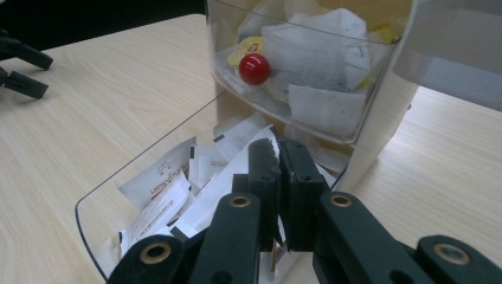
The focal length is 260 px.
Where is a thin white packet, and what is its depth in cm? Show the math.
Position in the image: (231, 142)
Edge pixels: (219, 151), (265, 121)
Apparent size = √((265 - 219)² + (151 - 121)²) = 55 px
Actual size ≈ 4.7 cm
Distance from the camera = focal length · actual size / apparent size = 260 · 4.7 / 55 = 22.2 cm
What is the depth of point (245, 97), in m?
0.176
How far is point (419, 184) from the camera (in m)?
0.261
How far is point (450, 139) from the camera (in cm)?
31.6
